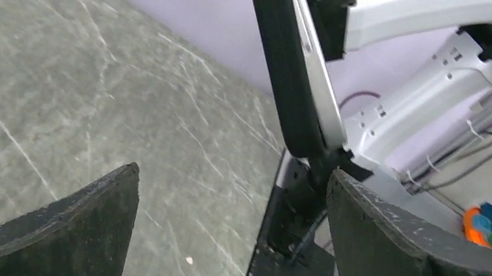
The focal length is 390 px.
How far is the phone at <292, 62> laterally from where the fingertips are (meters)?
Right by 0.02 m
